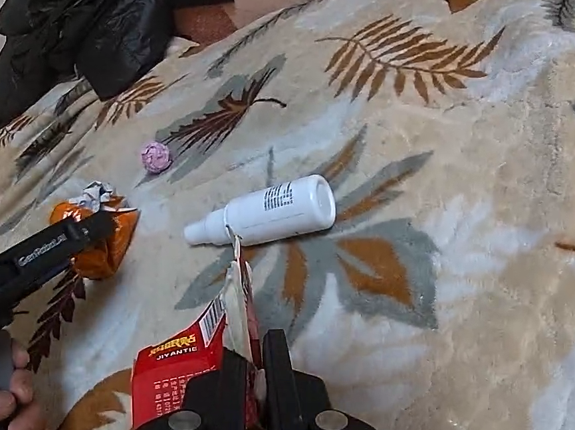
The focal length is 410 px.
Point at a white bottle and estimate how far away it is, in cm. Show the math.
Pixel: (292, 208)
Edge pixels: (253, 192), (265, 241)
Apparent size = sqrt((265 - 253)^2 + (241 - 192)^2) = 50 px
True size: about 2.8 cm
Depth = focal length * true size / apparent size = 410 * 2.8 / 50 = 23.0 cm
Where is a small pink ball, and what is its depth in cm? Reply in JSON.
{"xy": [155, 157], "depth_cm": 34.3}
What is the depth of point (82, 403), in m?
0.231
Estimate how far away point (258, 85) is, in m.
0.363
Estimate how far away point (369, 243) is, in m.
0.207
